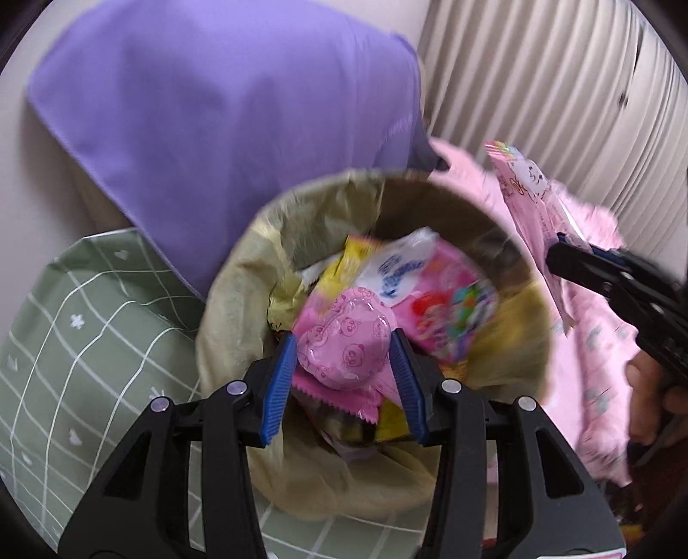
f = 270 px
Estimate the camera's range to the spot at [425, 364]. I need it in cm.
8.9

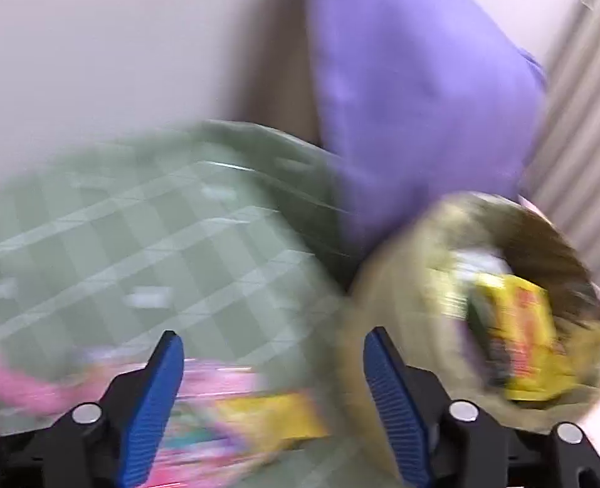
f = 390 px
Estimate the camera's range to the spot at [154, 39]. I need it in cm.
22.3

